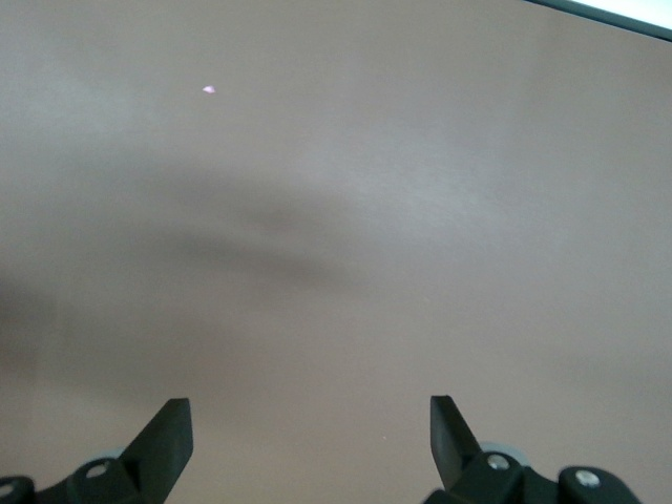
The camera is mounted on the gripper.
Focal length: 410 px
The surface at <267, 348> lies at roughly 0.515 m from the camera.
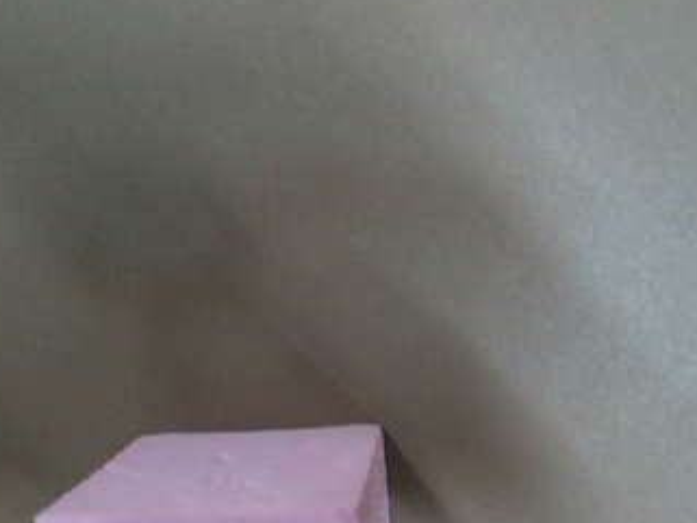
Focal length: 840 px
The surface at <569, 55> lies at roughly 0.194 m from the camera.
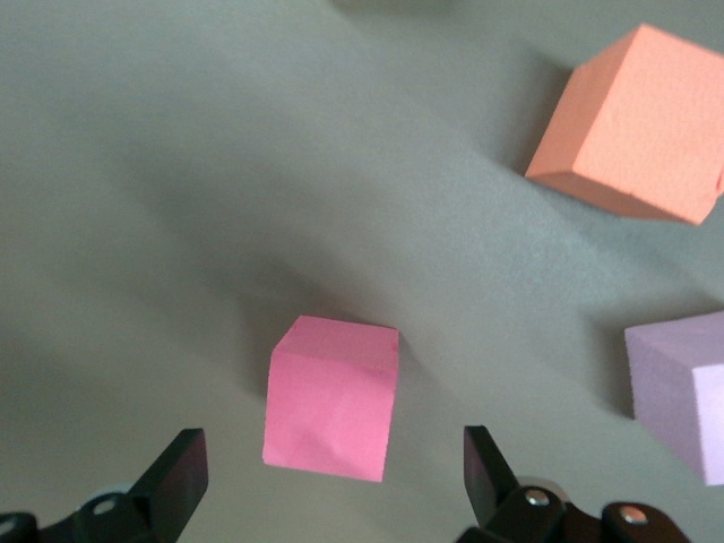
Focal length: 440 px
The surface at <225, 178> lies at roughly 0.245 m from the camera.
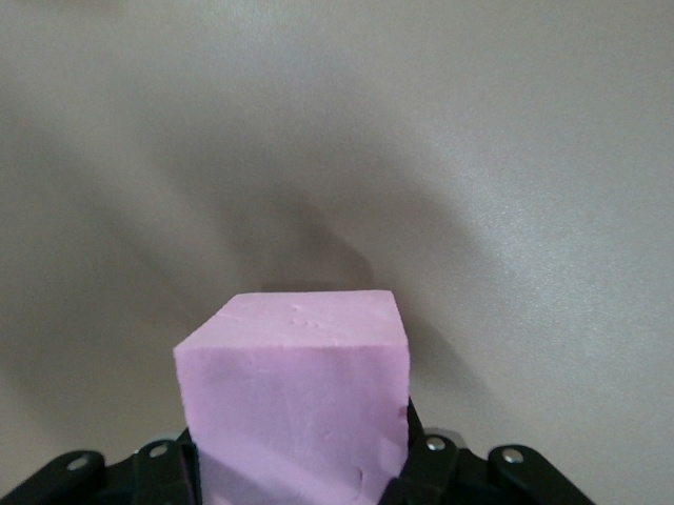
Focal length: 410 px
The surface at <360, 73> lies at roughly 0.186 m from the camera.
